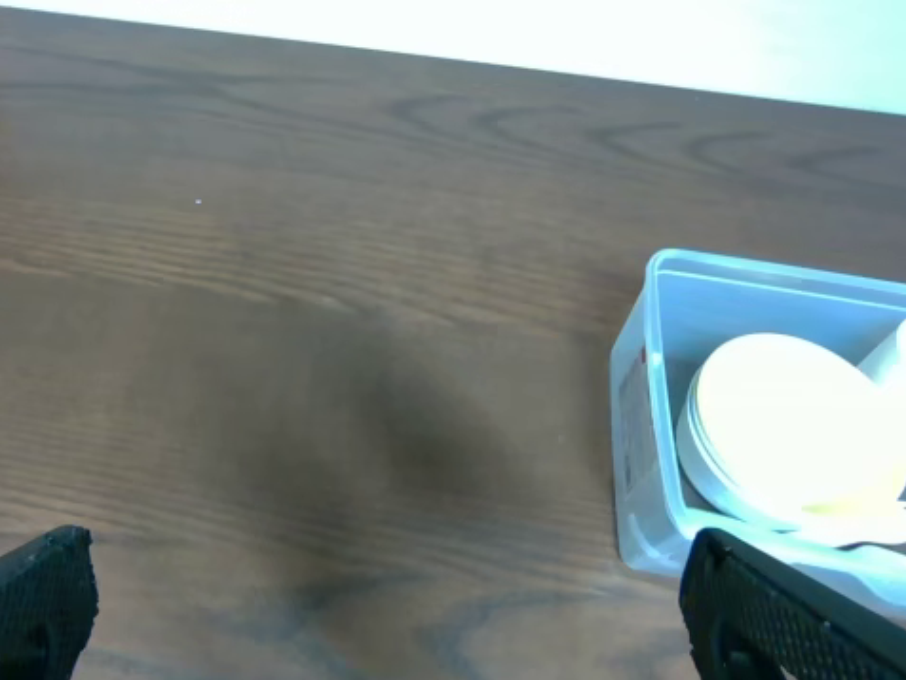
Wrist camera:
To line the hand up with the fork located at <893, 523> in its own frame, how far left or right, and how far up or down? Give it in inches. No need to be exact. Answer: 12 in to the right, 7 in down
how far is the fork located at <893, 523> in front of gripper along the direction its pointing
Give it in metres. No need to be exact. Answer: ~0.21 m
